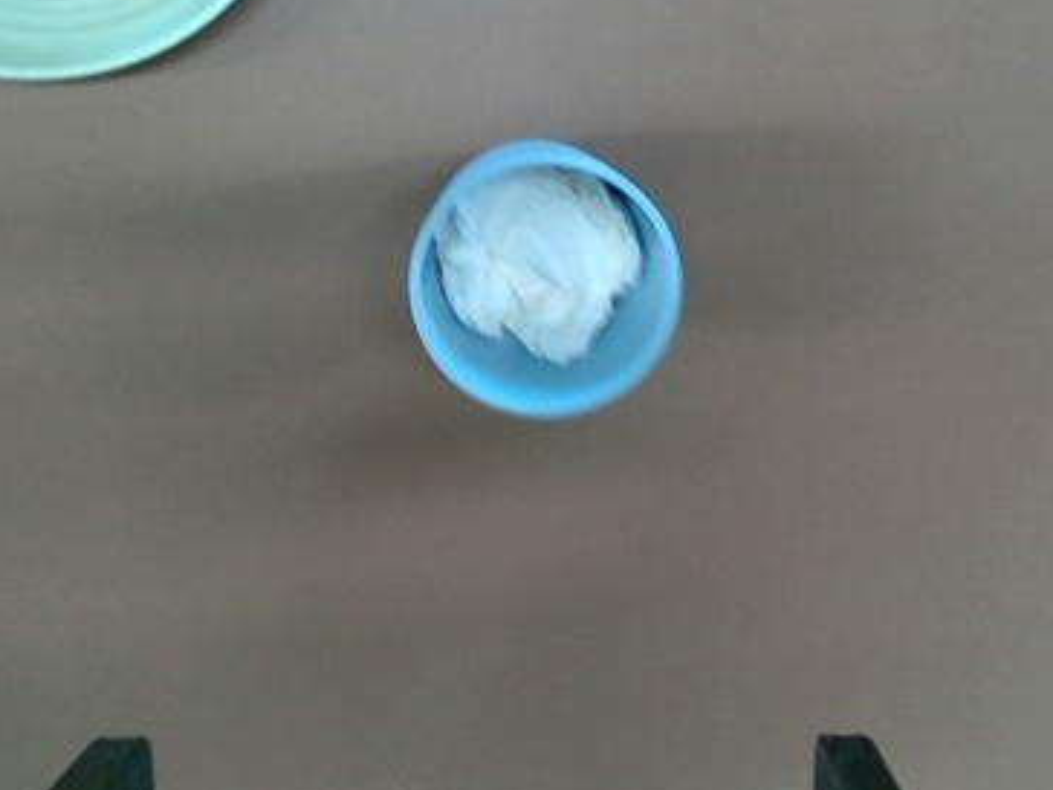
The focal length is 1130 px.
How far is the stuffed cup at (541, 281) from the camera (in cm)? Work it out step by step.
Actual size ~ 9.0 cm
Edges: (424, 223), (667, 344)
Apparent size = sqrt((667 - 424)**2 + (344 - 223)**2) = 271 px
Depth = focal length * actual size / apparent size = 1130 * 9.0 / 271 = 37.5 cm
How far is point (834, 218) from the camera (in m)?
0.433
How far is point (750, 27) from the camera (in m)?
0.409
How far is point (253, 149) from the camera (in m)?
0.408
